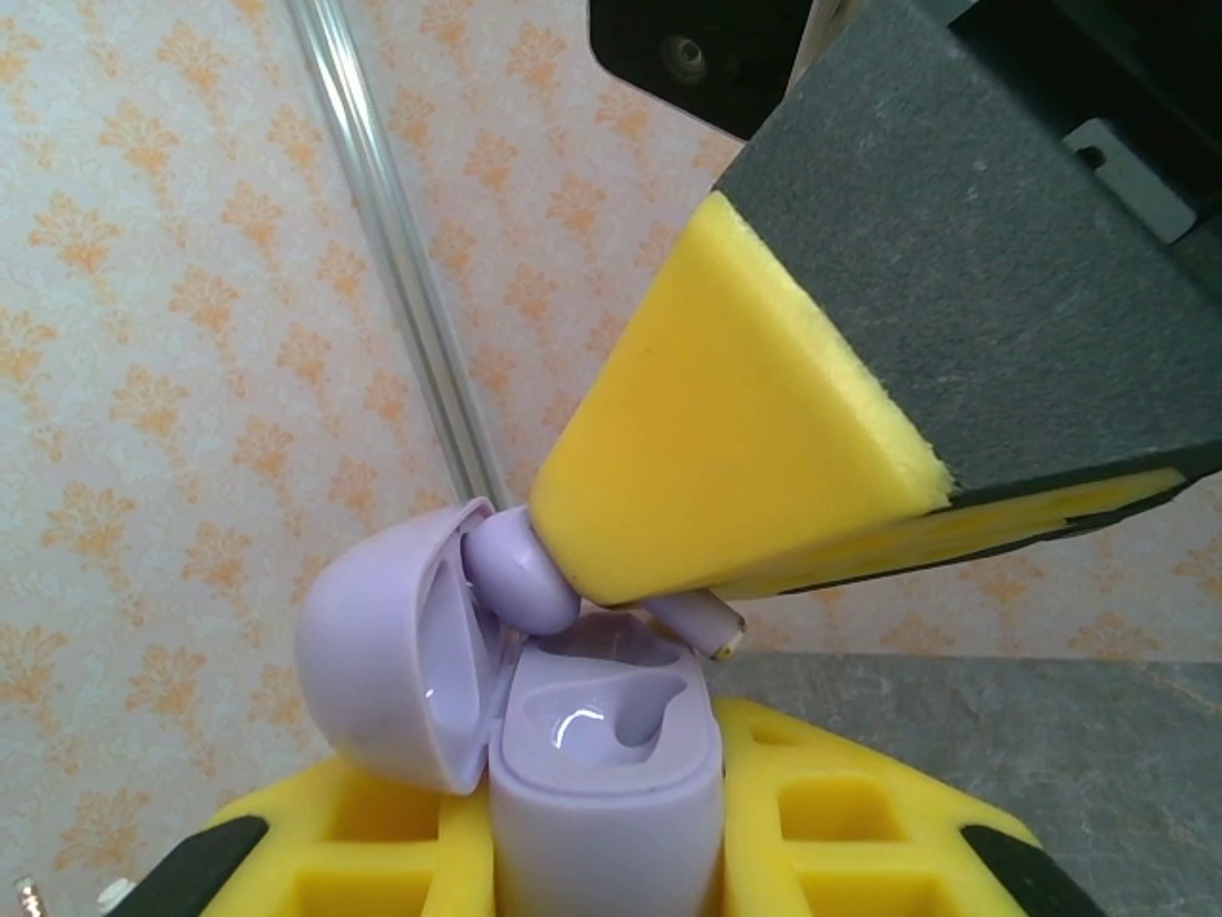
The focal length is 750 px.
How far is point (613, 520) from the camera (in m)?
0.073
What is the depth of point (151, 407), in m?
0.540
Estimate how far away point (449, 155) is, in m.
0.690
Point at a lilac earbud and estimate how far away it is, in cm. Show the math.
Pixel: (520, 570)
Endpoints: (482, 522), (550, 633)
Span in the image = sqrt((550 - 482)^2 + (633 - 522)^2) = 130 px
True span ≈ 1.4 cm
Depth = focal length * true span / span in the image = 750 * 1.4 / 130 = 8.1 cm
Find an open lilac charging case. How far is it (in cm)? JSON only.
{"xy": [608, 772], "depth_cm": 5.8}
